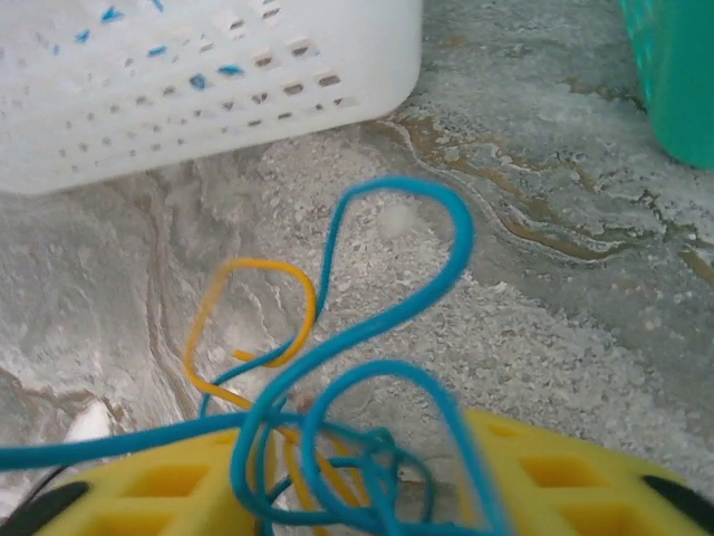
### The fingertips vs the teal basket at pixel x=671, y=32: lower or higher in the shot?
lower

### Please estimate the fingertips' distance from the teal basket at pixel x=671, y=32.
0.100 metres

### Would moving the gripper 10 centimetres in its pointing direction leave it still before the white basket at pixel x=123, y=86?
no

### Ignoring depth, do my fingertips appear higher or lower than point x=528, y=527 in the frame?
higher

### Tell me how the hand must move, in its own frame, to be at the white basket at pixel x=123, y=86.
left: 0.063 metres / up: 0.067 metres / forward: 0.055 metres

